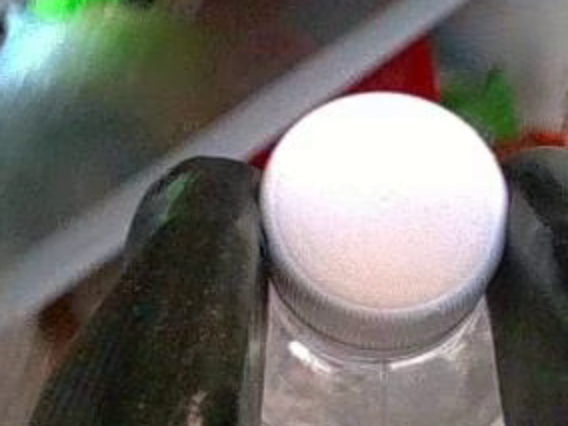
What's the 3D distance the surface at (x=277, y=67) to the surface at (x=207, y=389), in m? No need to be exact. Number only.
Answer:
0.47
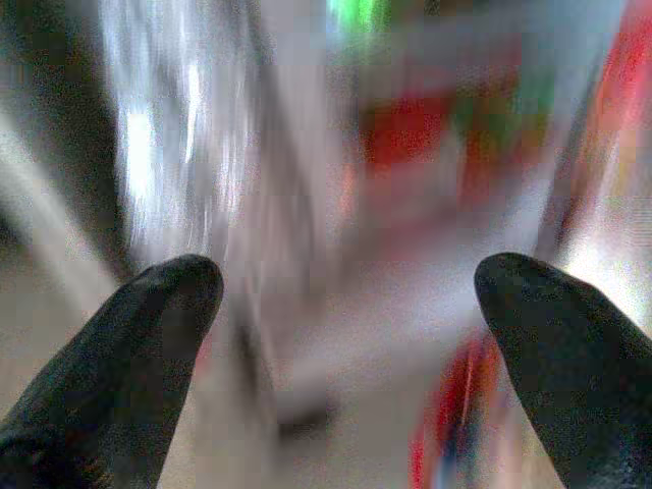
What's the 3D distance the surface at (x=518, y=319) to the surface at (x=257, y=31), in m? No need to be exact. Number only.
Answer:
0.23
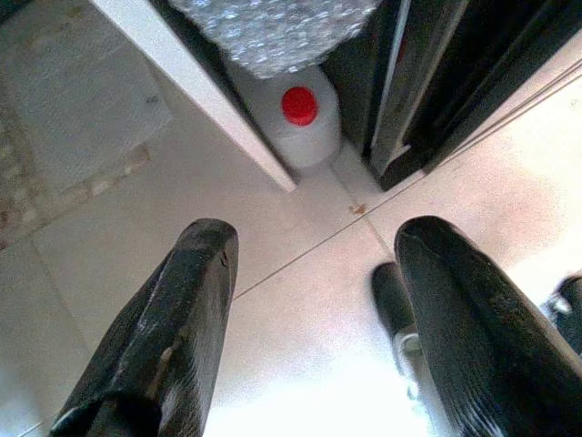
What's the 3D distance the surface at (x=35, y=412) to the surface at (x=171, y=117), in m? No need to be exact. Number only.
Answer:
0.62
